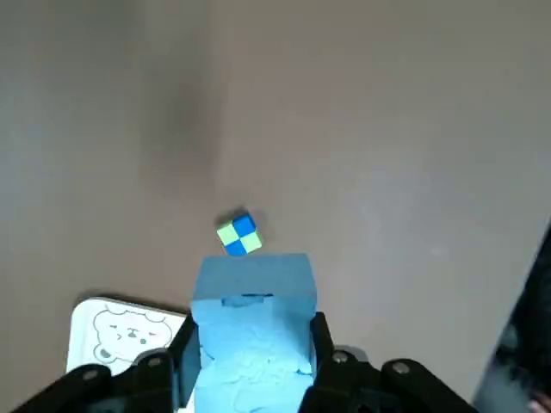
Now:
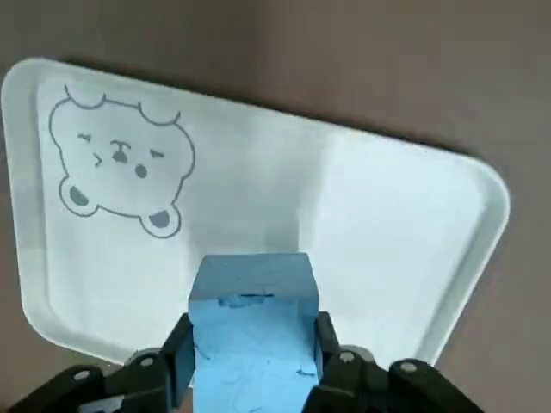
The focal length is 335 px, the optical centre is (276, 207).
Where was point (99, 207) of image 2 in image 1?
[114, 360]
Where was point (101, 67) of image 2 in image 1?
[122, 298]
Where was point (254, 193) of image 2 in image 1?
hidden
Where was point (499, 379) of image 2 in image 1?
out of view
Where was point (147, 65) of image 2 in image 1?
[147, 298]
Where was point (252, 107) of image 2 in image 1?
hidden
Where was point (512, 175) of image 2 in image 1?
hidden
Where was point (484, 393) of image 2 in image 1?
out of view
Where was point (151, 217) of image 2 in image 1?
hidden
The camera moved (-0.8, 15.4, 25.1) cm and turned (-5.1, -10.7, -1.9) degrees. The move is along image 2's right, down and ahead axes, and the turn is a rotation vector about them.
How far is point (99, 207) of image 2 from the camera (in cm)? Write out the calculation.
Match in image 1: (114, 360)
Lens distortion: small
Corrected for the turn = (114, 360) rotated by (5.1, 10.7, 1.9) degrees = (186, 313)
Parallax in y = 313 - 207 = 106 px
Pixels from centre = 313 - 207 = 106 px
Depth = (focal length * move down - pixels from centre * move ahead) / parallax = (335 * 15.4 - 106 * 25.1) / 106 = (5159 - 2660.6) / 106 = 2498.4 / 106 = 23.6 cm
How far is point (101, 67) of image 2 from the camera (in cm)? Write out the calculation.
Match in image 1: (122, 298)
Lens distortion: small
Corrected for the turn = (122, 298) rotated by (5.1, 10.7, 1.9) degrees = (192, 258)
Parallax in y = 258 - 67 = 191 px
Pixels from centre = 258 - 207 = 51 px
Depth = (focal length * move down - pixels from centre * move ahead) / parallax = (335 * 15.4 - 51 * 25.1) / 191 = (5159 - 1280.1) / 191 = 3878.9 / 191 = 20.3 cm
